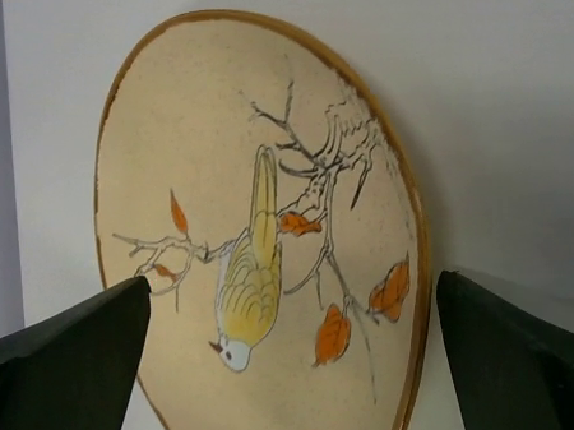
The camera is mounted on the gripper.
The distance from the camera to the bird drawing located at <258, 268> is 8.0in.
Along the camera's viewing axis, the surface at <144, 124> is 9.6in out.
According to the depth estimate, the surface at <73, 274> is 14.8in from the camera.
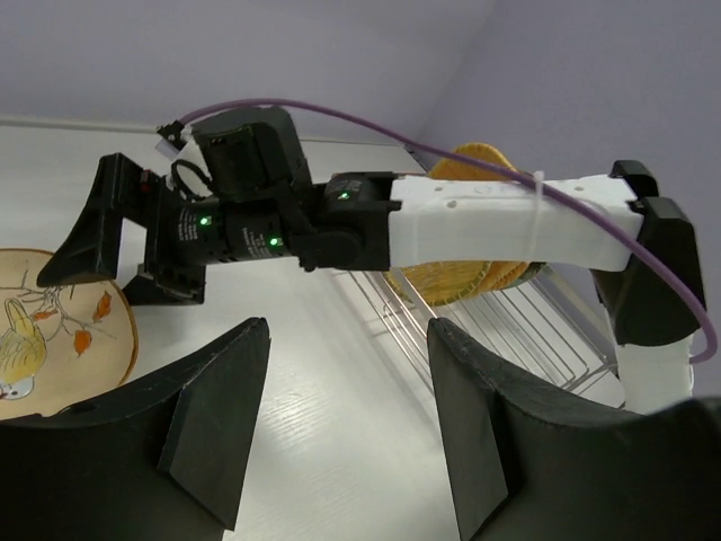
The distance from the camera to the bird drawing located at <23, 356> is 14.5in.
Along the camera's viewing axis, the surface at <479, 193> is 13.1in out.
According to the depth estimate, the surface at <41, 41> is 21.5in from the camera.
